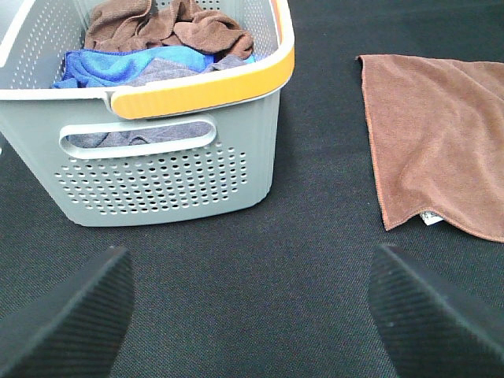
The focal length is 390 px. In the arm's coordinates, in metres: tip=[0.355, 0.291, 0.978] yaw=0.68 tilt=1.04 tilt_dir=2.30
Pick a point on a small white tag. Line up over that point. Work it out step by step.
Small white tag: at (429, 216)
Spot straight below the gripper: below the image
Gap right in the image: about 0.177 m
Gap up in the image: about 0.172 m
Image right, in the arm's axes = (cos(yaw), sin(yaw)) = (cos(0.68), sin(0.68)) = (0.778, 0.629)
Image up, in the arm's axes = (-sin(yaw), cos(yaw)) = (-0.629, 0.778)
Move = gap right * image right + gap up * image up = 0.177 * (0.778, 0.629) + 0.172 * (-0.629, 0.778) = (0.030, 0.245) m
New position = tip + move = (0.355, 0.291) + (0.030, 0.245) = (0.385, 0.536) m
Distance to move = sqrt(0.030^2 + 0.245^2) = 0.247 m
Already lined up (within 0.02 m)? 0.247 >= 0.02, so no
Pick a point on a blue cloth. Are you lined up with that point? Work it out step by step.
Blue cloth: at (88, 67)
Spot straight below the gripper: below the image
Gap right in the image: about -0.205 m
Gap up in the image: about 0.345 m
Image right, in the arm's axes = (cos(yaw), sin(yaw)) = (cos(0.68), sin(0.68)) = (0.778, 0.629)
Image up, in the arm's axes = (-sin(yaw), cos(yaw)) = (-0.629, 0.778)
Move = gap right * image right + gap up * image up = -0.205 * (0.778, 0.629) + 0.345 * (-0.629, 0.778) = (-0.376, 0.139) m
New position = tip + move = (0.355, 0.291) + (-0.376, 0.139) = (-0.021, 0.430) m
Distance to move = sqrt((-0.376)^2 + 0.139^2) = 0.401 m
Lined up (within 0.02 m)? 0.401 >= 0.02, so no
